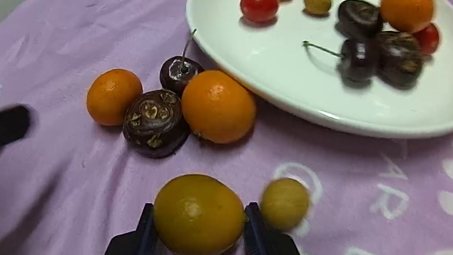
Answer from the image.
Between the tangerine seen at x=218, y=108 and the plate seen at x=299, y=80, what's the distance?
70mm
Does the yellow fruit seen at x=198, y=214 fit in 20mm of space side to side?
no
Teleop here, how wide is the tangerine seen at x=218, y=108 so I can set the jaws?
40mm
